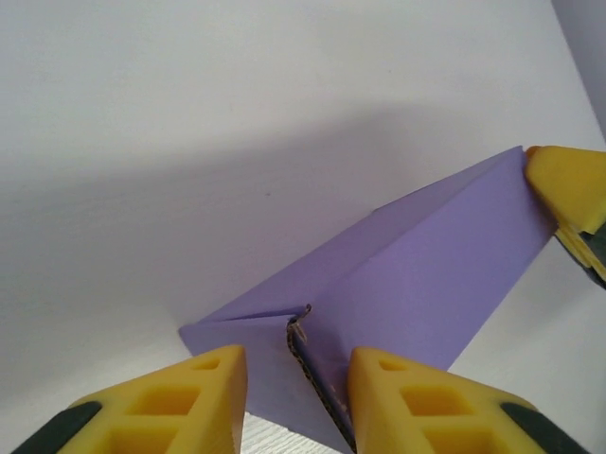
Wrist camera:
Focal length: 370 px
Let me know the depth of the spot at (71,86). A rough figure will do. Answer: 16 centimeters.
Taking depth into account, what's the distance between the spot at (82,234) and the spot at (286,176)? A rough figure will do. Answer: 11 centimeters.
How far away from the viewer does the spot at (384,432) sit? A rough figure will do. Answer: 6 centimeters.
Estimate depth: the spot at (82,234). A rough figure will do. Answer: 15 centimeters.
